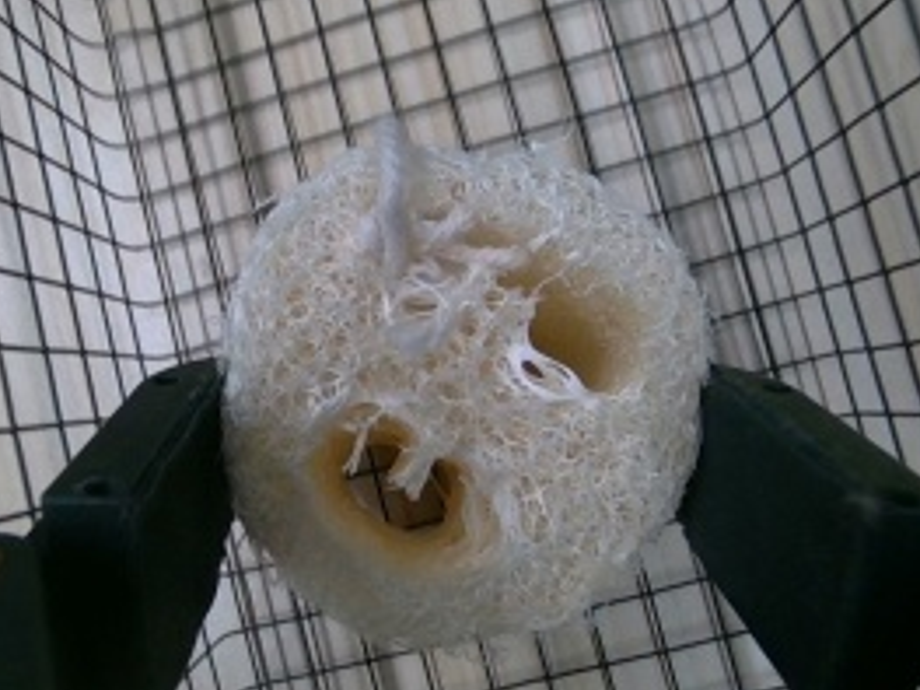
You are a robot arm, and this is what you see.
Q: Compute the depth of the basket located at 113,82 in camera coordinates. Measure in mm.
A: About 186mm.
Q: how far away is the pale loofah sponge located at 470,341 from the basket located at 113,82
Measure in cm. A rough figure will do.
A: I get 14cm.
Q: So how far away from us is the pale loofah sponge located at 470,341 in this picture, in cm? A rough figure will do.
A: Around 8cm.
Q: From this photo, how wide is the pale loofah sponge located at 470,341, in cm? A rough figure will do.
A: Somewhere near 6cm.
